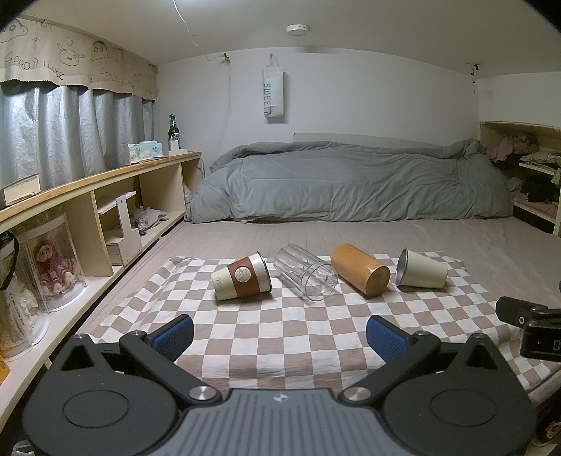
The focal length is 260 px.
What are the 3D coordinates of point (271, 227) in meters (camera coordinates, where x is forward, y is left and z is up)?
(1.122, 0.038, 0.119)

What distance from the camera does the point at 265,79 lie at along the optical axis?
1206 millimetres

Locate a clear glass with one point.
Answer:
[306,276]

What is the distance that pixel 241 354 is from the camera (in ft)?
1.215

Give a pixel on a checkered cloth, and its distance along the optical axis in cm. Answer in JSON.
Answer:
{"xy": [281, 337], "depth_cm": 40.4}

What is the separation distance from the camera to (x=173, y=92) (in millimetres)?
1297

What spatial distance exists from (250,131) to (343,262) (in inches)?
47.31

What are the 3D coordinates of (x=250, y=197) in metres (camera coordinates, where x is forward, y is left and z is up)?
(1.156, 0.133, 0.259)

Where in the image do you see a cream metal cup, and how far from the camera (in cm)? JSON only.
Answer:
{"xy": [421, 269], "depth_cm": 47.7}

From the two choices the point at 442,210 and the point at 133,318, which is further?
the point at 442,210

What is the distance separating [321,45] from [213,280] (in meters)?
1.498

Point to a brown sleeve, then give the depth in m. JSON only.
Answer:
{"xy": [242, 276], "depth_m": 0.478}

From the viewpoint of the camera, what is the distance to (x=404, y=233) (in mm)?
1021

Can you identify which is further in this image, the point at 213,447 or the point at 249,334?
the point at 249,334

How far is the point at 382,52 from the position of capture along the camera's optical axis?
3.835ft

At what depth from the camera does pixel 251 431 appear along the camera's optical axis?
0.047 metres

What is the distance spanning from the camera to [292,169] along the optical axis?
1.240m

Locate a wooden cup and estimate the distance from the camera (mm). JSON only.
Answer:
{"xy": [361, 269], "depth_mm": 487}

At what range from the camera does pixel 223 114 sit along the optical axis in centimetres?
137.3

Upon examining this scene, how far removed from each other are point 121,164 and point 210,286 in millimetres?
1028

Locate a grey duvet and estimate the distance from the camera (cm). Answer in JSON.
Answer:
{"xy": [351, 182], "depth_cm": 120.7}

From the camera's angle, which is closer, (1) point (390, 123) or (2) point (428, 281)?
(2) point (428, 281)

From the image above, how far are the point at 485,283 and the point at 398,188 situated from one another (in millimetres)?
735
